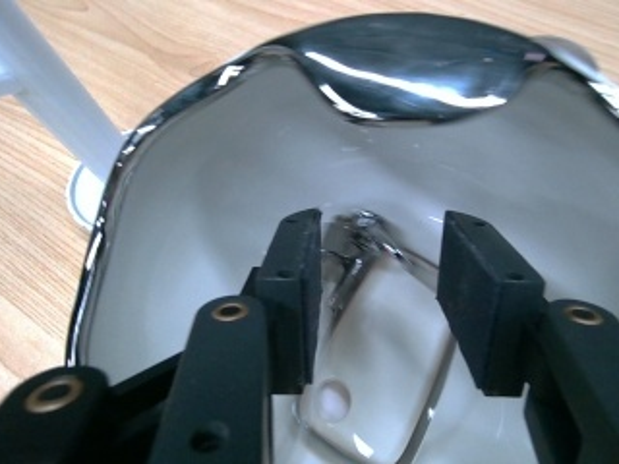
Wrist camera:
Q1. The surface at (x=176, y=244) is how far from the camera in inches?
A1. 4.6 in

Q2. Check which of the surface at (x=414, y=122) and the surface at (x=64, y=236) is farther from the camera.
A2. The surface at (x=64, y=236)

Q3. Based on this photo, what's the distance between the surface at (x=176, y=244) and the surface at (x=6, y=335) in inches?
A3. 5.1 in

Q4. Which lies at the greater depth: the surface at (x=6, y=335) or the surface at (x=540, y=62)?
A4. The surface at (x=6, y=335)

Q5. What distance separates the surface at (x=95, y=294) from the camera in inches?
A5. 3.8 in

